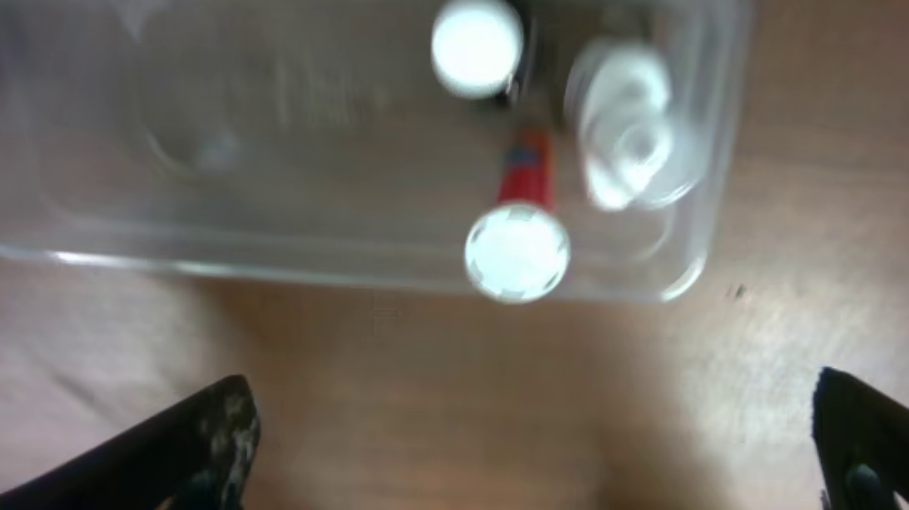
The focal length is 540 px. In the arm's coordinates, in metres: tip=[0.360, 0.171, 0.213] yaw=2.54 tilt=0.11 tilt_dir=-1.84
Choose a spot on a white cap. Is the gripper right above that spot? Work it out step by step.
White cap: at (517, 252)
Where the gripper would land: (526, 233)
Gap right in the image ≈ -0.003 m
Gap up in the image ≈ -0.007 m
Image right, in the arm's axes = (cos(yaw), sin(yaw)) = (cos(2.54), sin(2.54)) = (-0.824, 0.566)
Image up, in the arm's axes = (-sin(yaw), cos(yaw)) = (-0.566, -0.824)
Move = gap right · image right + gap up · image up = -0.003 · (-0.824, 0.566) + (-0.007) · (-0.566, -0.824) = (0.006, 0.004) m
Target = tip + move = (0.360, 0.171) + (0.006, 0.004) = (0.366, 0.175) m
Distance to move = √(0.006² + 0.004²) = 0.007 m
Lined up (within 0.02 m)? 0.007 < 0.02, so yes
